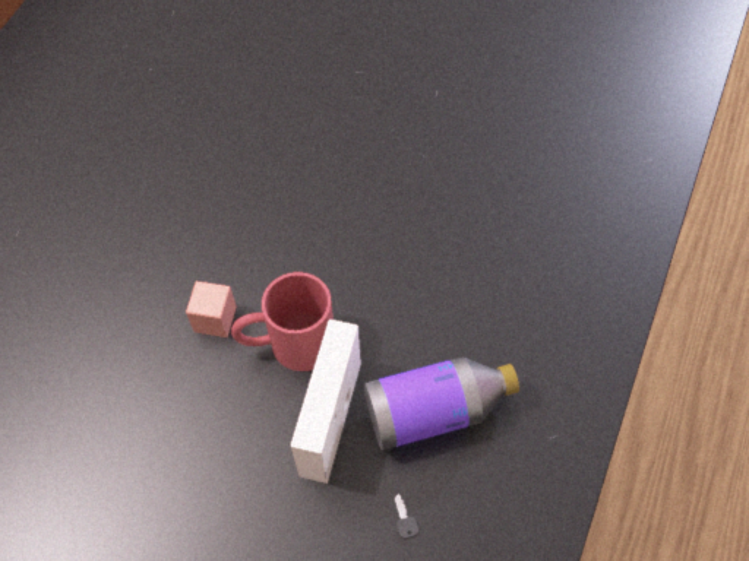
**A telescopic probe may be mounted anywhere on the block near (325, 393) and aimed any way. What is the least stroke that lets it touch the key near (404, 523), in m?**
0.070 meters

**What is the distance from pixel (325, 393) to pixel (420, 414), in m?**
0.096 meters

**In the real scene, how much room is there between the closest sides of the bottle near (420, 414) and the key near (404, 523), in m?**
0.047 meters

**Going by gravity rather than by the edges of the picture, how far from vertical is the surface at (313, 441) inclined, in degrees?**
89 degrees

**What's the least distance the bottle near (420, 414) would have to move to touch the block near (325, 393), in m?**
0.014 meters

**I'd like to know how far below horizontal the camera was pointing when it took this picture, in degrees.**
60 degrees

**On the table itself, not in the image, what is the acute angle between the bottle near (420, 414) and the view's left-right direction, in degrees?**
16 degrees

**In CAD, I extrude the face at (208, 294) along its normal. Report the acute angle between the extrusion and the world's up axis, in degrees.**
0 degrees

